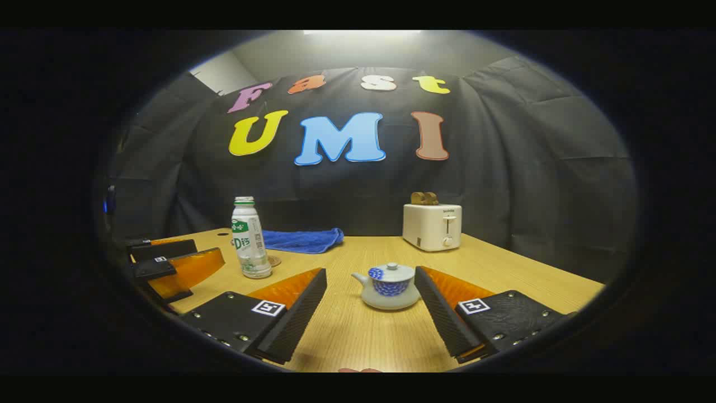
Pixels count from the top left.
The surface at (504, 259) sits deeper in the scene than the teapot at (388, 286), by 0.136 m.
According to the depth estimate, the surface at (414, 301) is 0.209 m from the camera.
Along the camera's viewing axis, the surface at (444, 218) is 0.462 m out.
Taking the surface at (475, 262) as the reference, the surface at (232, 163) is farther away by 0.423 m.
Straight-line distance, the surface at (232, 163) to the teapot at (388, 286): 0.982 m.
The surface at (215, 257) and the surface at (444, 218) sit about 0.522 m from each other.
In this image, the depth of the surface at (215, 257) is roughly 0.192 m.
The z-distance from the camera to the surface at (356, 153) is 0.719 m.
